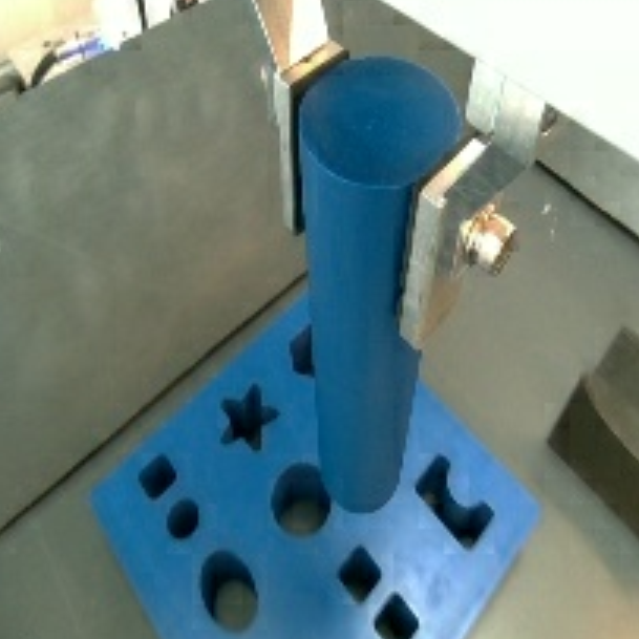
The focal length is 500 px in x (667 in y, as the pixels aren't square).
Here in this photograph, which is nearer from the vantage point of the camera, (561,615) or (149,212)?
(561,615)

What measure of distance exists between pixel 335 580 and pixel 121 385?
9.50 inches

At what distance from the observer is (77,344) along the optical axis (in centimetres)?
42.6

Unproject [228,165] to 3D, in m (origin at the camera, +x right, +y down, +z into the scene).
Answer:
(-0.087, -0.110, 0.479)

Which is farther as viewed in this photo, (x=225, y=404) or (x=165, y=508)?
(x=225, y=404)

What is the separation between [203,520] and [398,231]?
266mm

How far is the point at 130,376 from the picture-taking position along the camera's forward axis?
44.6cm

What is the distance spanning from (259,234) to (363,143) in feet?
1.28

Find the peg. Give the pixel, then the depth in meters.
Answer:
(366,300), 0.138 meters

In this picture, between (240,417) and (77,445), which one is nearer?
(240,417)

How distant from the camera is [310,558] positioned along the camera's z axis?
12.75 inches

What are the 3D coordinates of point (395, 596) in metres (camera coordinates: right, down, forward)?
(0.050, 0.137, 0.317)

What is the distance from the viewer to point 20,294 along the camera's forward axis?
399 mm

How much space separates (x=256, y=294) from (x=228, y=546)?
223mm

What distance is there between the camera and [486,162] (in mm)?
111

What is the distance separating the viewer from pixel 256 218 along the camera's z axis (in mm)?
501

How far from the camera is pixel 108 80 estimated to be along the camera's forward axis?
42.0 centimetres

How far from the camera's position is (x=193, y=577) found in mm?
319
